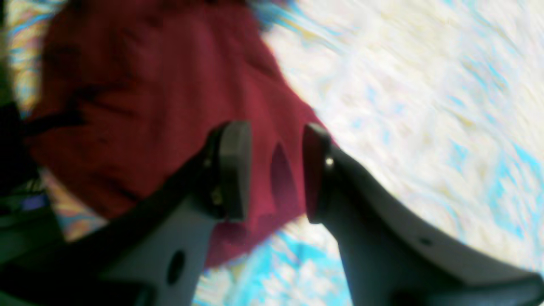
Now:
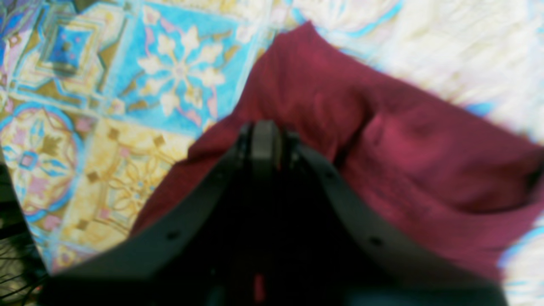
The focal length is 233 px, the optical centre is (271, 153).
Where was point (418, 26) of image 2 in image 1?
[363, 53]
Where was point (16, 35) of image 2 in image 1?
out of view
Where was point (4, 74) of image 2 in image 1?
out of view
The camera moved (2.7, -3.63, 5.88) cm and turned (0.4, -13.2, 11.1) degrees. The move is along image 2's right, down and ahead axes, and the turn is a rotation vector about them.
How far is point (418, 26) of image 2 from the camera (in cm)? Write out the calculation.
In image 1: (363, 53)
Lens distortion: small
Corrected for the turn = (363, 53) rotated by (-0.4, 13.2, -11.1) degrees = (407, 20)
Disparity in x = 407 - 418 = -11 px
Pixels from centre = 407 - 271 = 136 px
Depth = (focal length * move right - pixels from centre * move ahead) / disparity = (233 * 2.7 - 136 * 5.88) / (-11) = (629.1 - 799.68) / (-11) = -170.58 / (-11) = 15.5 cm
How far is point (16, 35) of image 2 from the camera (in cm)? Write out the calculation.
In image 1: out of view, so can't triangulate
Depth by eye ≈ 16.8 cm
